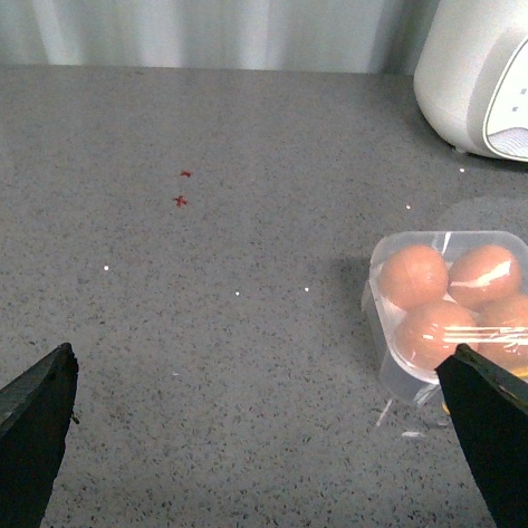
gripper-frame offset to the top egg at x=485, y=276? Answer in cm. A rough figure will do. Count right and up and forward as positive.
[16, -7, 16]
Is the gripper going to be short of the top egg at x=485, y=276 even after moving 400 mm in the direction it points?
No.
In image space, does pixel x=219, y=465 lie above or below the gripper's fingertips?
Below.
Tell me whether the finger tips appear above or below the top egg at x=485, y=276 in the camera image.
Below.
